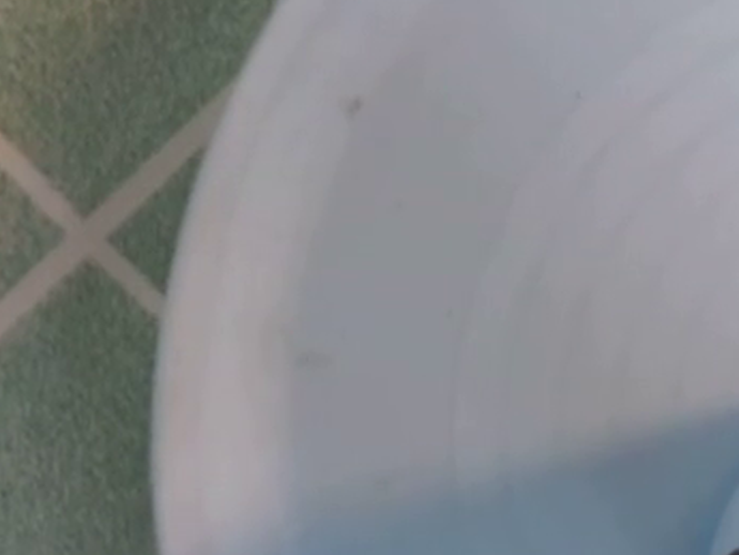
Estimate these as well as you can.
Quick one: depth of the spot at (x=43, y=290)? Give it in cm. 16.1
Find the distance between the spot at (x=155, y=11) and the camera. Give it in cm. 15.7
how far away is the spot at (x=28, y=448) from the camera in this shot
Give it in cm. 16.4
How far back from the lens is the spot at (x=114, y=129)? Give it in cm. 15.9
